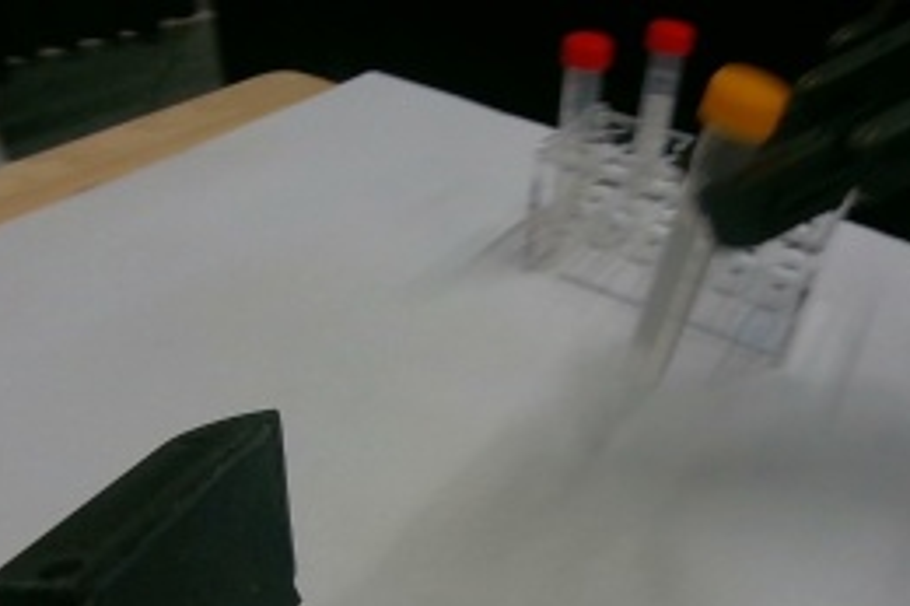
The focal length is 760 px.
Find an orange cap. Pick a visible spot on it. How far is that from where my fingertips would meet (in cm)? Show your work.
Where the fingertips would meet: pixel (621, 472), depth ≈ 11.4 cm
Orange cap: pixel (743, 99), depth ≈ 20.4 cm
Ahead = object depth − fingertip depth = 20.4 − 11.4 = 9.0 cm
Right of the fingertips ≈ 4.1 cm
Down from the fingertips ≈ -9.4 cm
Total distance = √(ahead² + right² + down²) = √(9.0² + 4.1² + (-9.4)²) = 13.6 cm
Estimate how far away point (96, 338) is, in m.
0.353
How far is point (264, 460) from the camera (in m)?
0.087
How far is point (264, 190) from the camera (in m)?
0.472
